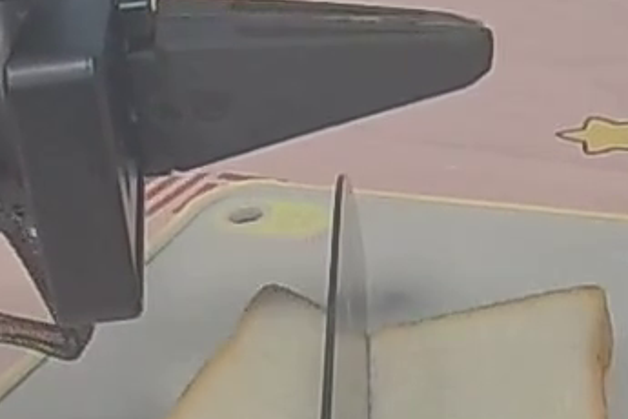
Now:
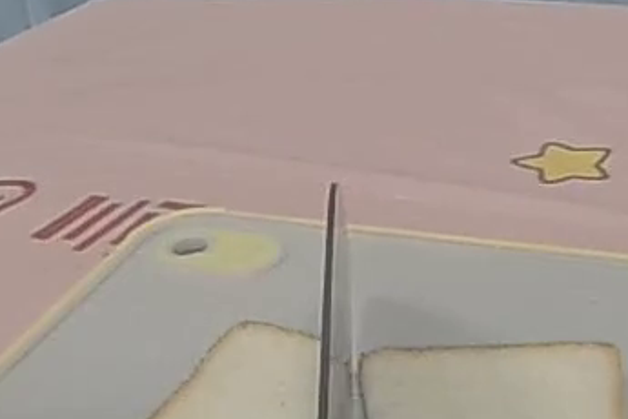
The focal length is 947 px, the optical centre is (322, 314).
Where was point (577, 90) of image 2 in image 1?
[617, 67]
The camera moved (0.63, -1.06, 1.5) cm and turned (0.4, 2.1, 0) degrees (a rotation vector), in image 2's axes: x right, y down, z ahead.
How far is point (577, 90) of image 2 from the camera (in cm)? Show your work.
Match in image 1: (617, 67)
Lens distortion: too large to triangulate
Estimated depth ≈ 41.7 cm
